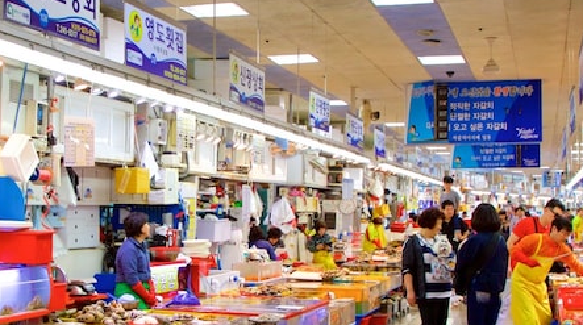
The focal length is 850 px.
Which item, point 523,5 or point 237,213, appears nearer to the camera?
point 523,5

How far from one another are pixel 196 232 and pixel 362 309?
129 inches

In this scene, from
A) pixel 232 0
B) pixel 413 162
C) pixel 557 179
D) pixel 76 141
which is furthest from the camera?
pixel 557 179

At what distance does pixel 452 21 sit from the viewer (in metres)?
13.1

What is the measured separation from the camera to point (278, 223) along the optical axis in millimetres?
17492

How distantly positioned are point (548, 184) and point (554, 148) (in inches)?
380

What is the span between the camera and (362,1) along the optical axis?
11.9 m

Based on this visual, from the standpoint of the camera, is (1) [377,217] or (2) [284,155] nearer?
(2) [284,155]

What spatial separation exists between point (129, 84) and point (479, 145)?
1151 cm

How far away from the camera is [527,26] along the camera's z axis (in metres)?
13.6

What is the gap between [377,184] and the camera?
25.7 meters

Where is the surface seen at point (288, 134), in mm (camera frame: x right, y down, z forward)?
(-56, -395, 12546)

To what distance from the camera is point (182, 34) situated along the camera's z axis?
8.42m

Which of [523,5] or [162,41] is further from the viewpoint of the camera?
[523,5]

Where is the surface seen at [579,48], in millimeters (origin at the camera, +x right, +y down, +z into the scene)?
(4828, -1912, 15318)

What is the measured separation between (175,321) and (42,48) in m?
2.70

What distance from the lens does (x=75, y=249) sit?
1083 centimetres

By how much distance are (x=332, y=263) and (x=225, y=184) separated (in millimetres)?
2537

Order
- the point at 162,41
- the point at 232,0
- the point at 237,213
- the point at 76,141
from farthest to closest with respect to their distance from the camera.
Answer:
the point at 237,213, the point at 232,0, the point at 76,141, the point at 162,41

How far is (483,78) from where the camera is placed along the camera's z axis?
60.6ft

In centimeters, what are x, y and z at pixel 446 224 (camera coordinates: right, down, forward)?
(267, 109, 1523)

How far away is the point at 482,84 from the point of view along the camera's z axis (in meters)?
16.6

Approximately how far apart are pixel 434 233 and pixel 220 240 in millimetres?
5109
